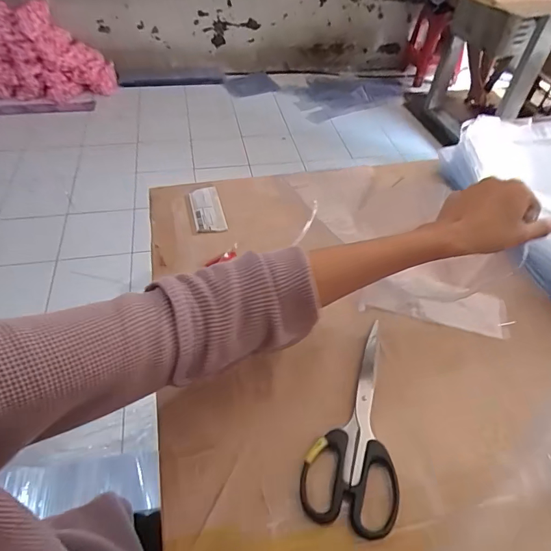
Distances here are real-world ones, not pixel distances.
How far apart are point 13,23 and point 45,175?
86.2cm

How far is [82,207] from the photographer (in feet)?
5.85

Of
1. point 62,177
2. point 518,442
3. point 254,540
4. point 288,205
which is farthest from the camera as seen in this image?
point 62,177

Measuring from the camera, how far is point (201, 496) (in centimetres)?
31.1

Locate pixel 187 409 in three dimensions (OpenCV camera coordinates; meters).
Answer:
(-0.076, 0.116, 0.350)

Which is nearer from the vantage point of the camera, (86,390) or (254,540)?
(86,390)

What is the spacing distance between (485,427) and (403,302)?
144 mm

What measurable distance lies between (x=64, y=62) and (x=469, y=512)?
2.70m

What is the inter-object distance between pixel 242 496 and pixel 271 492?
0.074 ft

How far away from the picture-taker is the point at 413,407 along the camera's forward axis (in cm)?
36.6

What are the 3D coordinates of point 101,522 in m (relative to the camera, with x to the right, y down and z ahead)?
(-0.185, 0.262, 0.431)

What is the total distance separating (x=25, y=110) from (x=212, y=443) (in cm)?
255.5

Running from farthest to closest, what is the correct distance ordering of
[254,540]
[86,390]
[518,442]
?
[518,442], [254,540], [86,390]

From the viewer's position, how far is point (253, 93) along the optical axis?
2702 mm

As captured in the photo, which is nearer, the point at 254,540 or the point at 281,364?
the point at 254,540

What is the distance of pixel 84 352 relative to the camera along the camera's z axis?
255mm

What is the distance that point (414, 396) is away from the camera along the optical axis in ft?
1.23

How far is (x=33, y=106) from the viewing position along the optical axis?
88.42 inches

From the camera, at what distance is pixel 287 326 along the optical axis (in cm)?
33.3

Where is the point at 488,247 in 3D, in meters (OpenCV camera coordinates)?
(0.187, -0.024, 0.355)

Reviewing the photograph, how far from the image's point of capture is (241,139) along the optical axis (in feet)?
7.64

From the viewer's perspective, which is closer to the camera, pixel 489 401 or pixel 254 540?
pixel 254 540

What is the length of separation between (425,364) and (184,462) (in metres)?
0.24
